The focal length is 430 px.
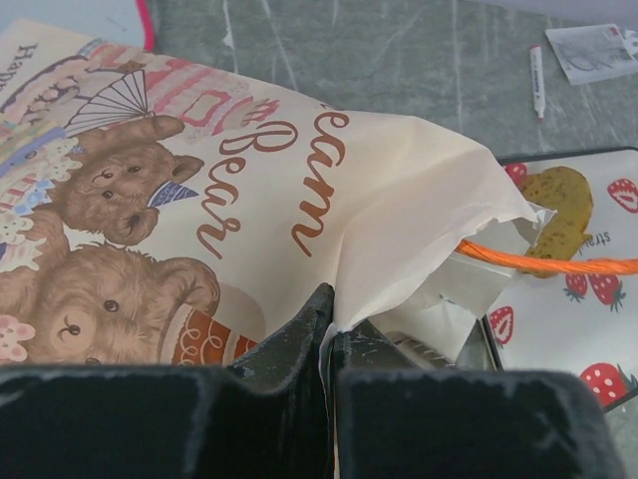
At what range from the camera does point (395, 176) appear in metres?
0.163

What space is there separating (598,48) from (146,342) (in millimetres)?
683

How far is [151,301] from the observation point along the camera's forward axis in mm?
179

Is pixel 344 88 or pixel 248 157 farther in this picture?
pixel 344 88

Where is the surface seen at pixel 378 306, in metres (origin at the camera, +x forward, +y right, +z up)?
(0.114, 0.016, -0.018)

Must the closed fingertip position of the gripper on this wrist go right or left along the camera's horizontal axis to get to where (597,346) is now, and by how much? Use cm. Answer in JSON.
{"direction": "right", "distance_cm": 28.5}

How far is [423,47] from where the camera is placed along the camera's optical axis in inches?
18.02

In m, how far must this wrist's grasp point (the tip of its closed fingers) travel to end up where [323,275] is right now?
0.022

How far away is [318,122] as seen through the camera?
185 millimetres

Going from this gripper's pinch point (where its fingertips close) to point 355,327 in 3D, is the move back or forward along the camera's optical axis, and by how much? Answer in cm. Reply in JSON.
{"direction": "back", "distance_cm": 4.7}

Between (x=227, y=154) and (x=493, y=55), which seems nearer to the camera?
(x=227, y=154)

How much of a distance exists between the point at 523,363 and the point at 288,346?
14.49 inches

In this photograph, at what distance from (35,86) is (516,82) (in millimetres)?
474

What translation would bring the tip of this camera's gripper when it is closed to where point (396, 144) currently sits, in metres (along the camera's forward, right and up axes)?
(0.014, 0.023, 0.055)

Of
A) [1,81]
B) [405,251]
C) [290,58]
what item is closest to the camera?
[405,251]

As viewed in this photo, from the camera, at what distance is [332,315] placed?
115 millimetres

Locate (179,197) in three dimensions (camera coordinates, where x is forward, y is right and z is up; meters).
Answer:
(0.192, -0.060, 0.018)

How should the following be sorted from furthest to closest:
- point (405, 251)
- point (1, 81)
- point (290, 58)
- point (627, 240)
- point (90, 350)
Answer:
point (627, 240) > point (290, 58) > point (1, 81) > point (90, 350) > point (405, 251)

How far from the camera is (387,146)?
16.5cm

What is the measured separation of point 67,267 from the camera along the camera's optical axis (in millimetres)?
191

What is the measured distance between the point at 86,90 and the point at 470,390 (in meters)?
0.280

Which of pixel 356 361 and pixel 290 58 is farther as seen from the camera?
pixel 290 58

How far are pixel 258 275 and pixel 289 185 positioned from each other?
39 mm

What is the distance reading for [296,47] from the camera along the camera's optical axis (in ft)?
1.315

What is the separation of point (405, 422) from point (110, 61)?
0.971ft

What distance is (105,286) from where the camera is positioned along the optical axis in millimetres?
185

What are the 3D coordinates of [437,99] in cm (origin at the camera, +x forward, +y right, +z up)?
(44.4, 12.5, 14.7)
